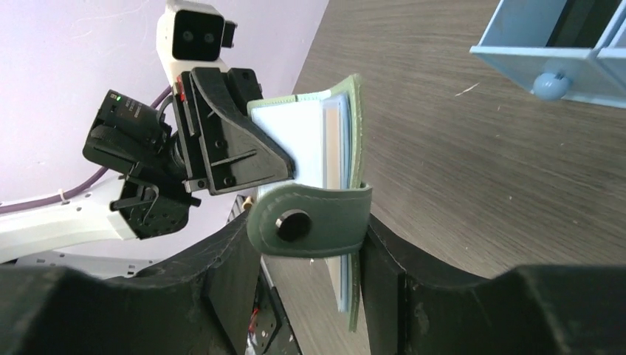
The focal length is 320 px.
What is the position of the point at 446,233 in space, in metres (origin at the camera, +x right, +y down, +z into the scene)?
(0.116, 0.048, 0.281)

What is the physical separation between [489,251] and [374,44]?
1.067 ft

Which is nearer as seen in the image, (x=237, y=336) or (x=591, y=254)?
(x=237, y=336)

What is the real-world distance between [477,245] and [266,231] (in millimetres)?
218

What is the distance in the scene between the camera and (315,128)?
0.183m

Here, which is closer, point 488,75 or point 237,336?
point 237,336

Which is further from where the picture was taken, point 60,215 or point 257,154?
point 60,215

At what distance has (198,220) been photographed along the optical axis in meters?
0.810

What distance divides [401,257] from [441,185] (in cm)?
23.1

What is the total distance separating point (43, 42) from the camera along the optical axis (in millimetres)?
553

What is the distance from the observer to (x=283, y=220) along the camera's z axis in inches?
3.72

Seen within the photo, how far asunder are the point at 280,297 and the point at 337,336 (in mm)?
164

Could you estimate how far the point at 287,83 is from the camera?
73.4cm

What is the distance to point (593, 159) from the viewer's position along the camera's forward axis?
20.1cm

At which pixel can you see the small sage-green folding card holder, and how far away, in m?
[306,140], 0.192 m

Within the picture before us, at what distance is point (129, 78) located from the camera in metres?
0.622

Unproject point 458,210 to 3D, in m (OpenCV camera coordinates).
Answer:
(0.124, 0.028, 0.276)

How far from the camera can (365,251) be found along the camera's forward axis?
0.109m
